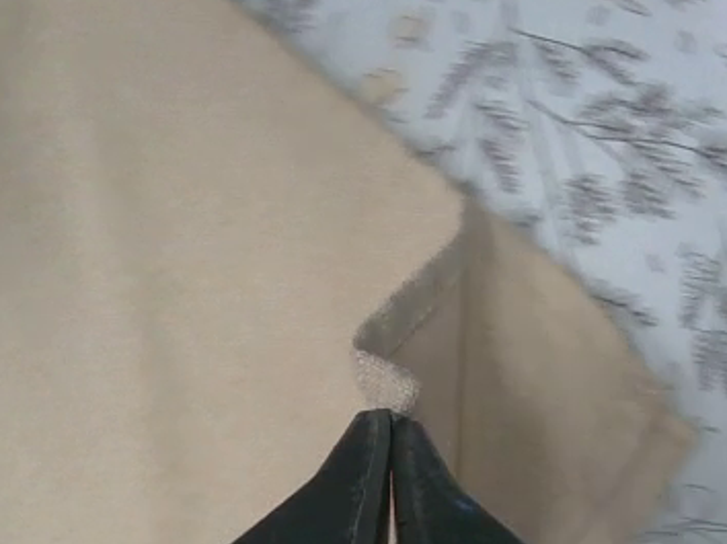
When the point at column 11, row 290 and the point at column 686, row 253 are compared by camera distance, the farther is the point at column 11, row 290.
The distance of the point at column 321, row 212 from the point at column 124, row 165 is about 66 mm.
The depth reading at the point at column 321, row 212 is 233 mm.
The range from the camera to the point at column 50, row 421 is 247 mm.
